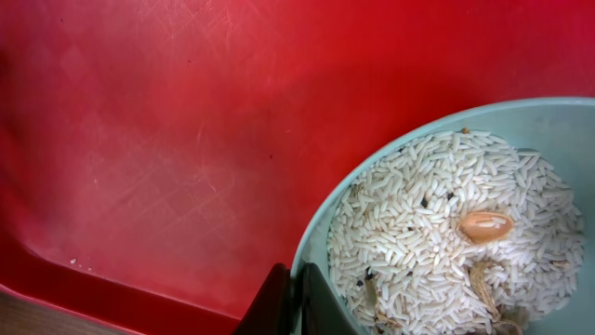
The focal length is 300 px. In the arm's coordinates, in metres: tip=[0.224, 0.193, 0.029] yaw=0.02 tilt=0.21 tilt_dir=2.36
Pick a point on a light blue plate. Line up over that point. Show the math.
Light blue plate: at (546, 125)
Going straight down, the gripper lands at: (307, 223)
Offset right in the picture ~ 0.075 m
Offset up in the picture ~ 0.047 m
Picture right, in the arm's axes = (cos(yaw), sin(yaw)) = (cos(0.02), sin(0.02)) = (1.000, 0.020)
Picture up, in the arm's axes = (-sin(yaw), cos(yaw)) = (-0.020, 1.000)
Move = offset right * picture right + offset up * picture up = 0.075 * (1.000, 0.020) + 0.047 * (-0.020, 1.000) = (0.074, 0.049) m
New position = tip + move = (0.224, 0.193) + (0.074, 0.049) = (0.298, 0.242) m
Distance to move = sqrt(0.074**2 + 0.049**2) = 0.089 m
Lined up before moving (within 0.02 m)? 0.089 >= 0.02, so no
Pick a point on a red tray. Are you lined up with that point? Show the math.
Red tray: at (197, 110)
Going straight down, the gripper lands at: (307, 223)
Offset right in the picture ~ -0.046 m
Offset up in the picture ~ 0.048 m
Picture right, in the arm's axes = (cos(yaw), sin(yaw)) = (cos(0.02), sin(0.02)) = (1.000, 0.020)
Picture up, in the arm's axes = (-sin(yaw), cos(yaw)) = (-0.020, 1.000)
Move = offset right * picture right + offset up * picture up = -0.046 * (1.000, 0.020) + 0.048 * (-0.020, 1.000) = (-0.047, 0.047) m
New position = tip + move = (0.224, 0.193) + (-0.047, 0.047) = (0.177, 0.240) m
Distance to move = sqrt((-0.047)**2 + 0.047**2) = 0.066 m
Lined up (within 0.02 m)? 0.066 >= 0.02, so no
